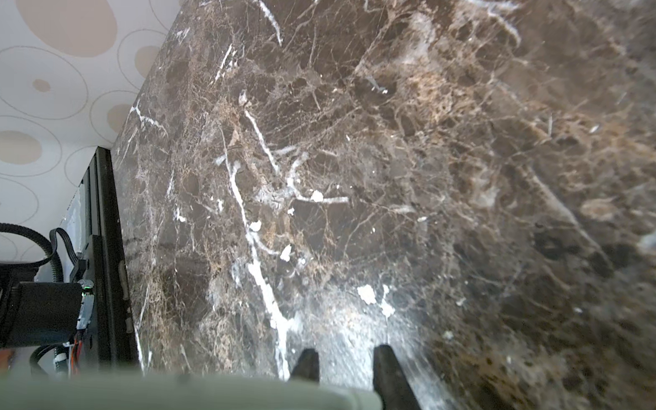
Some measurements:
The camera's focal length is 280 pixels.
Question: How far is the spot at pixel x=256, y=83 from me, looking through this camera (m)? Digits only.
Answer: 0.250

Question: Between the spot at pixel x=508, y=355 and the spot at pixel x=345, y=82, how much farther out is the latter (m)? Digits only.
Answer: 0.083

Question: Say the depth of the spot at pixel x=313, y=37. Answer in m. Digits only.
Answer: 0.213

Question: Is it the spot at pixel x=197, y=146 or the spot at pixel x=629, y=77 that's closer to the camera?
Answer: spot at pixel x=629, y=77

Question: how far away is the spot at pixel x=43, y=12 from the camera in this shot
Answer in m. Digits only.
Answer: 0.421

Question: If you stretched a string from the spot at pixel x=313, y=37 straight to the spot at pixel x=43, y=12, how long would it be (m)? Digits only.
Answer: 0.461

Question: Now find how far the spot at pixel x=508, y=355 is from the spot at pixel x=629, y=77. Answer in m. Digits only.
Answer: 0.102

